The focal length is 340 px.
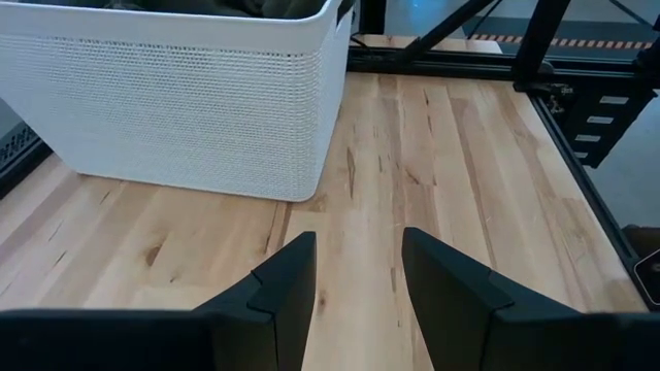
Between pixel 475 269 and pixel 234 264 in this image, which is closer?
pixel 475 269

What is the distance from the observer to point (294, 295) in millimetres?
69

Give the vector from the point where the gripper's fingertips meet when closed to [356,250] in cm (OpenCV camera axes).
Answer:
(1.6, 4.9, 25.6)

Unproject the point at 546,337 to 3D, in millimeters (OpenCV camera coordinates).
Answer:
(30, 21, 47)

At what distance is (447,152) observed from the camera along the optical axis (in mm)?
482

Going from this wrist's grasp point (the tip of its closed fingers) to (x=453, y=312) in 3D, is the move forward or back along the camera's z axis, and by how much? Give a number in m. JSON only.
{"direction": "back", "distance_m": 0.037}

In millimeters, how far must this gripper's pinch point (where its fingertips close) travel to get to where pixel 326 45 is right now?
225

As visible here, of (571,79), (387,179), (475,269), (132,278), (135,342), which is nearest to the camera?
(135,342)

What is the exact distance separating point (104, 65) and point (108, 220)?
190 millimetres

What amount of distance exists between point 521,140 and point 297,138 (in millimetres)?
368

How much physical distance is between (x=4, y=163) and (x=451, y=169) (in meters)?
0.596

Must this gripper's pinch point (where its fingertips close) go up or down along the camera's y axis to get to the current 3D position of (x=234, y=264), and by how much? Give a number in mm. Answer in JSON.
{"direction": "down", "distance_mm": 61}

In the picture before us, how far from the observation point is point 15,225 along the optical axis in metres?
0.384

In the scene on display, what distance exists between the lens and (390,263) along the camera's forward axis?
13.94 inches

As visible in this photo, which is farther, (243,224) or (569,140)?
(569,140)

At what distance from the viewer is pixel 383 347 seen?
29.4 centimetres

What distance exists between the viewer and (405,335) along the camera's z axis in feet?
0.992

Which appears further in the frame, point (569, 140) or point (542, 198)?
point (569, 140)

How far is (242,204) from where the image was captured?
0.409 metres

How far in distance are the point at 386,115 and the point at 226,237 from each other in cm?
31.8

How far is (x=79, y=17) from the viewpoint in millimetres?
253

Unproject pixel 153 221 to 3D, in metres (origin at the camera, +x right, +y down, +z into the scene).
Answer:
(-0.211, 0.038, 0.389)

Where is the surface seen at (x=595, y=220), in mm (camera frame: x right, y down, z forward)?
(316, 38, 398)

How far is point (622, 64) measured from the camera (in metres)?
0.627

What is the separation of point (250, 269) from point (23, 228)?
0.275 meters

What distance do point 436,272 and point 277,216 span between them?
329mm

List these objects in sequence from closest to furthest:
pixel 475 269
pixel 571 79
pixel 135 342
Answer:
pixel 135 342 → pixel 475 269 → pixel 571 79
